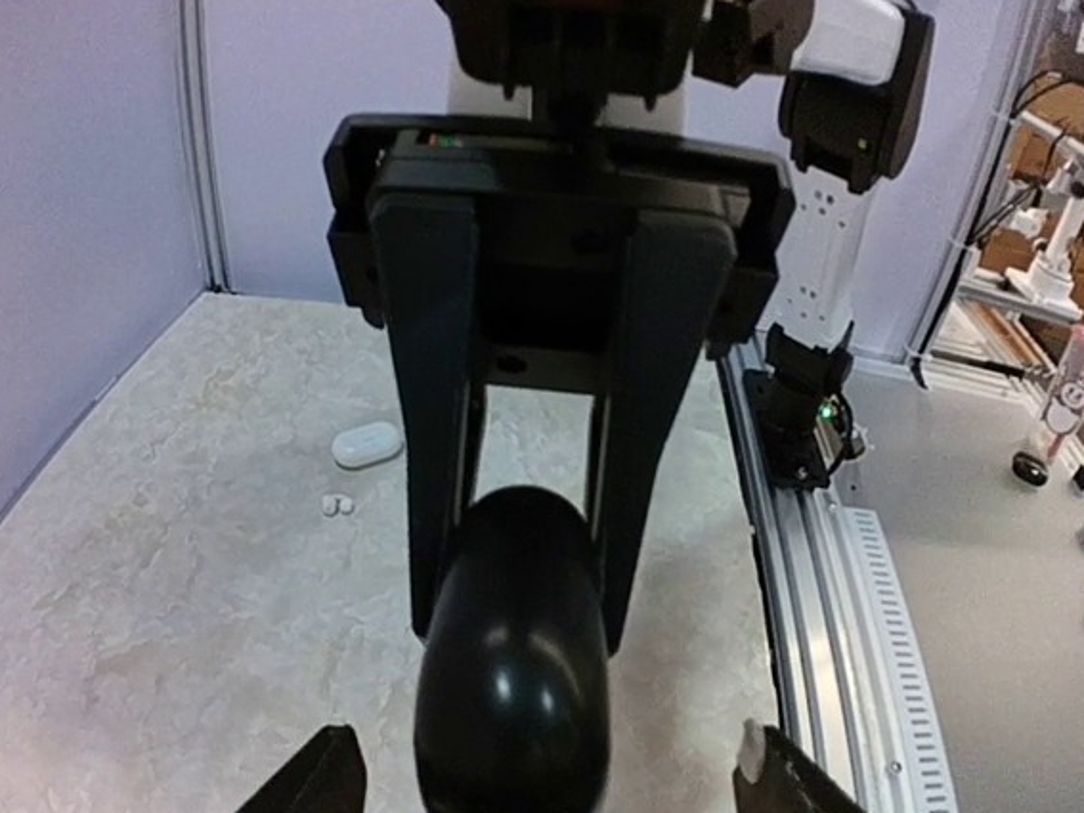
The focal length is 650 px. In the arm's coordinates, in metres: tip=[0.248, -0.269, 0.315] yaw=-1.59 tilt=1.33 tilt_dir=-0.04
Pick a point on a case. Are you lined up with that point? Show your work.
Case: pixel (515, 687)
Spot straight below the gripper: (549, 766)
Gap right in the image ≈ -0.007 m
Gap up in the image ≈ 0.001 m
Image right, in the arm's axes = (cos(yaw), sin(yaw)) = (cos(-1.59), sin(-1.59)) = (-0.019, -1.000)
Image up, in the arm's axes = (-sin(yaw), cos(yaw)) = (1.000, -0.019)
Move = gap right × image right + gap up × image up = -0.007 × (-0.019, -1.000) + 0.001 × (1.000, -0.019) = (0.001, 0.007) m
Target = tip + move = (0.248, -0.269) + (0.001, 0.007) = (0.249, -0.262) m
Distance to move = √(0.001² + 0.007²) = 0.007 m
Lined up (within 0.02 m)? 0.007 < 0.02, so yes
